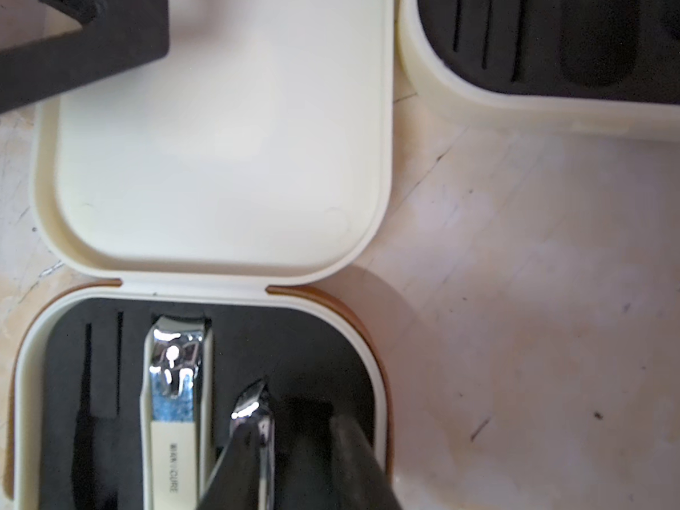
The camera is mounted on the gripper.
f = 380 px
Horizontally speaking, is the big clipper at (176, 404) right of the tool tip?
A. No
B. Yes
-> A.
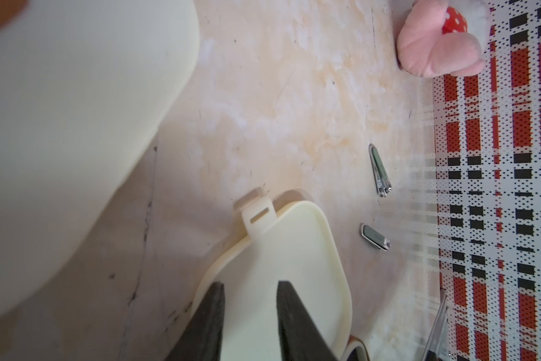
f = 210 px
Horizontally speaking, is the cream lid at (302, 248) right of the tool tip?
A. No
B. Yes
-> B.
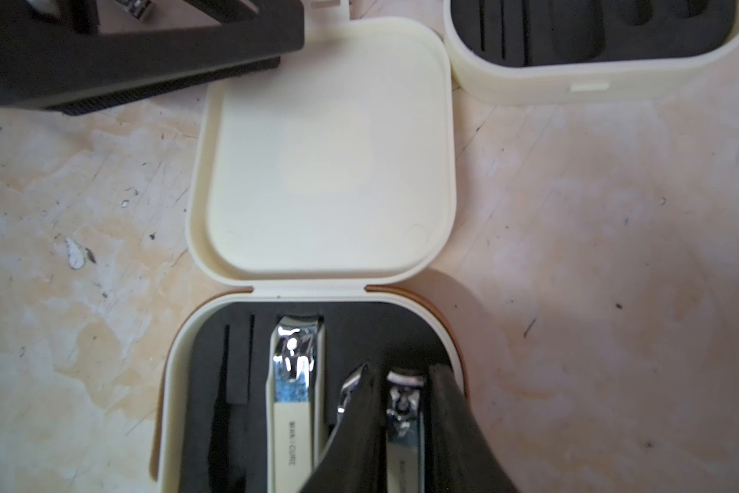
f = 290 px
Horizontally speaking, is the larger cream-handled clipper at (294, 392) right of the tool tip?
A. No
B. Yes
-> A.
